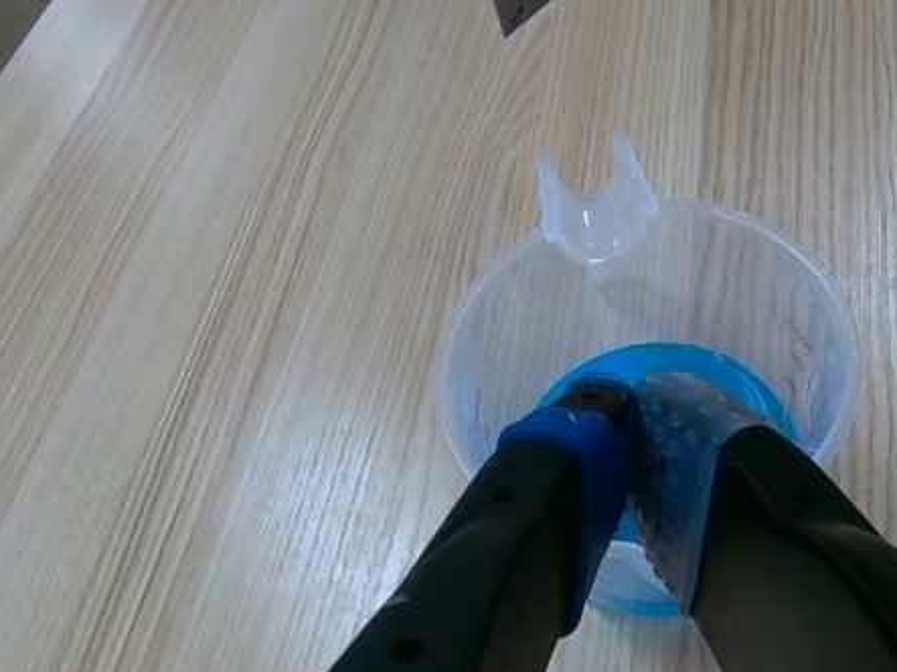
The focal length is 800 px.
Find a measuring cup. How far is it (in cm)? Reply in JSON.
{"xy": [622, 268], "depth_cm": 20.1}
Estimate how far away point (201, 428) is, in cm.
29.6
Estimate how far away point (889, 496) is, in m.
0.236
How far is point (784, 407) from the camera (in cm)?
20.6
